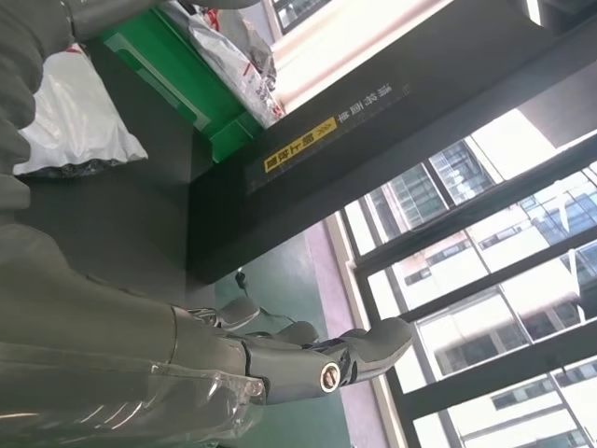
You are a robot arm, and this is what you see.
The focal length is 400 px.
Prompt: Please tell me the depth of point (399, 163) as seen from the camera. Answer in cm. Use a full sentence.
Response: Seen from the camera, point (399, 163) lies at a depth of 27.1 cm.

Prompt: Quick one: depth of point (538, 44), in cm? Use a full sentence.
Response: In this image, the depth of point (538, 44) is roughly 23.2 cm.

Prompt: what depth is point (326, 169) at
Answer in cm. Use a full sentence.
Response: The depth of point (326, 169) is 28.5 cm.

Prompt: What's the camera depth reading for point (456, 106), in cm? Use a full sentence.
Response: Relative to the camera, point (456, 106) sits at a depth of 24.8 cm.

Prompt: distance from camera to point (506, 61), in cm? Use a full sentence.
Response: The image puts point (506, 61) at a depth of 24.1 cm.

